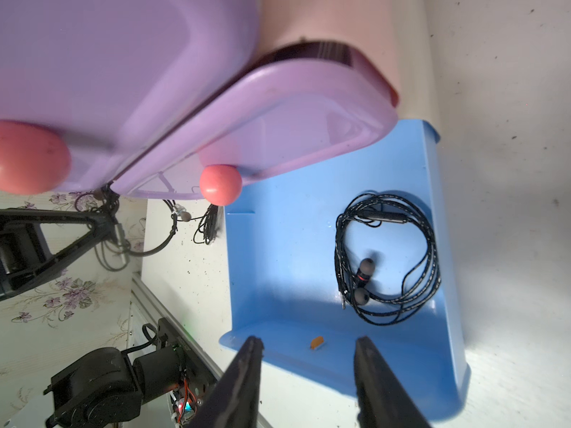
In terms of depth, which comes first from the camera: the point at (370, 345) or the point at (254, 23)?
The point at (254, 23).

The point at (420, 213) closer than 3 inches to the lens? Reply YES or NO.
NO.

Roughly how far is the point at (420, 213) from the point at (138, 224) in the actual scene (inches)? Round it.
26 inches.

whats closer to the camera the point at (378, 411) or the point at (138, 224)
The point at (378, 411).

